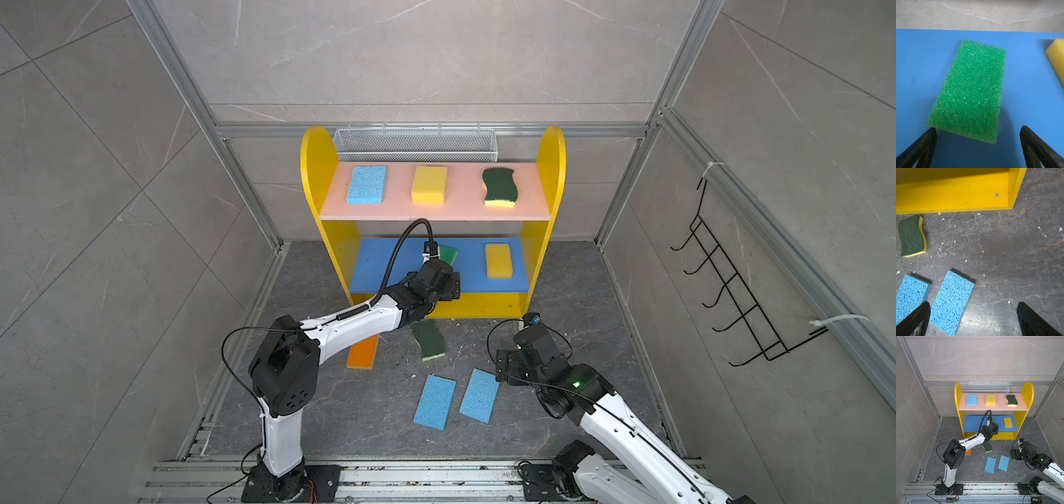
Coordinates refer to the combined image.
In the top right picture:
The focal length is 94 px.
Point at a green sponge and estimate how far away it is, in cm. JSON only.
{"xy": [970, 90], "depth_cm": 10.8}
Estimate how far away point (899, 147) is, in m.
0.091
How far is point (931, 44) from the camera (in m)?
0.152
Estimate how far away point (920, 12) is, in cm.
29.2
